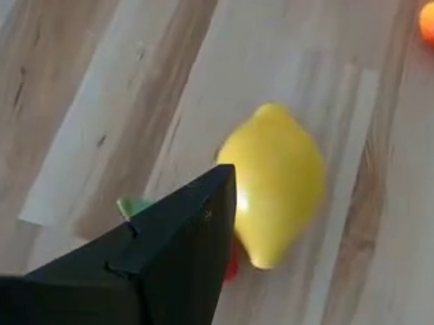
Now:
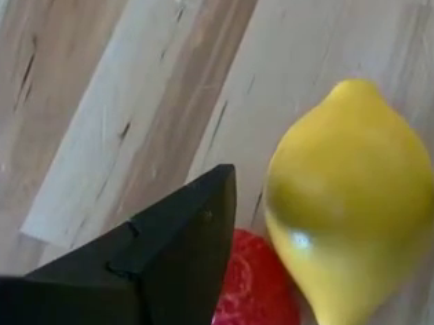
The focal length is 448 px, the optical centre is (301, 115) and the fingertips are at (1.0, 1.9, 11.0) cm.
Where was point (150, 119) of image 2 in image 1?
[121, 132]
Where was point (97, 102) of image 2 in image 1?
[77, 120]
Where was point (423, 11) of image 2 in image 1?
[316, 56]
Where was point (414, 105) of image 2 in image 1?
[311, 119]
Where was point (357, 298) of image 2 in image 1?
[278, 235]
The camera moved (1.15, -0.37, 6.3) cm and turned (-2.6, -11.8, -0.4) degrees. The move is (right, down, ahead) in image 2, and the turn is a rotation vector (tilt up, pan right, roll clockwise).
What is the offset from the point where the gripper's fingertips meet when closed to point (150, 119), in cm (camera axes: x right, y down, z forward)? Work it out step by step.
Same point in image 1: (121, 132)
Lens distortion: small
Without the rotation = (121, 132) rotated by (2.6, 11.8, 0.4) degrees = (221, 110)
Parallax in x = 221 - 150 = 71 px
Pixels from centre = 221 - 301 = -80 px
Depth = (focal length · move right - pixels from centre · move ahead) / parallax = (448 · 1.15 - (-80) · 6.3) / 71 = (515.2 - (-504)) / 71 = 1019.2 / 71 = 14.4 cm
Right of the camera = (x - centre x) · depth / focal length = (150 - 301) · 14.4 / 448 = -4.9 cm
Down from the camera = (y - centre y) · depth / focal length = (119 - 115) · 14.4 / 448 = 0.1 cm
Offset = (right, down, depth) - fingertips = (-4.9, 0.1, 14.4) - (1.0, 1.9, 11.0) = (-5.9, -1.8, 3.4) cm
Would closing now pinch that exact spot? no
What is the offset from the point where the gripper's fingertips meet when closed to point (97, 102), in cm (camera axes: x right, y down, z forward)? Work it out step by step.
Same point in image 1: (77, 120)
Lens distortion: small
Without the rotation = (77, 120) rotated by (2.6, 11.8, 0.4) degrees = (183, 99)
Parallax in x = 183 - 97 = 86 px
Pixels from centre = 183 - 301 = -118 px
Depth = (focal length · move right - pixels from centre · move ahead) / parallax = (448 · 1.15 - (-118) · 6.3) / 86 = (515.2 - (-743.4)) / 86 = 1258.6 / 86 = 14.6 cm
Right of the camera = (x - centre x) · depth / focal length = (97 - 301) · 14.6 / 448 = -6.6 cm
Down from the camera = (y - centre y) · depth / focal length = (102 - 115) · 14.6 / 448 = -0.4 cm
Offset = (right, down, depth) - fingertips = (-6.6, -0.4, 14.6) - (1.0, 1.9, 11.0) = (-7.6, -2.3, 3.6) cm
Would closing now pinch that exact spot? no
